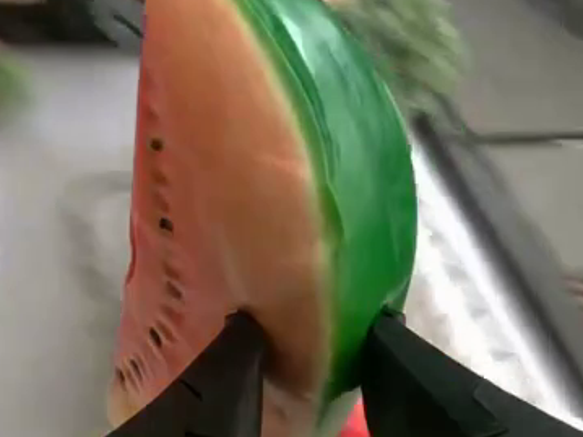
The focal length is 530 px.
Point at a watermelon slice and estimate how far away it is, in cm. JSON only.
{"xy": [273, 197], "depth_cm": 8.7}
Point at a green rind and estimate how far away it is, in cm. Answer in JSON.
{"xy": [335, 90], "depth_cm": 8.7}
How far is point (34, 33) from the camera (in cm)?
50.7
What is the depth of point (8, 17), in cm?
51.0
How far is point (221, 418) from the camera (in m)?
0.064
